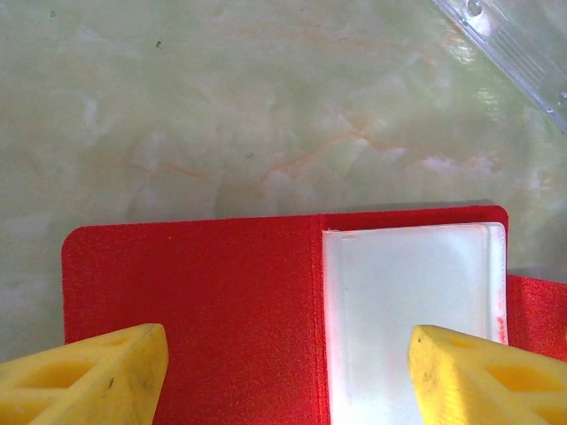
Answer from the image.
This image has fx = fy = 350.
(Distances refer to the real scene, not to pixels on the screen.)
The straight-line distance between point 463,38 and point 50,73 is 0.15 m.
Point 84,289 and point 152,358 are 0.03 m apart.
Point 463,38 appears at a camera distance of 0.15 m.
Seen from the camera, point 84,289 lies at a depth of 0.09 m.
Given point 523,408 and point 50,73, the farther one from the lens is point 50,73.
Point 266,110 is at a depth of 0.12 m.
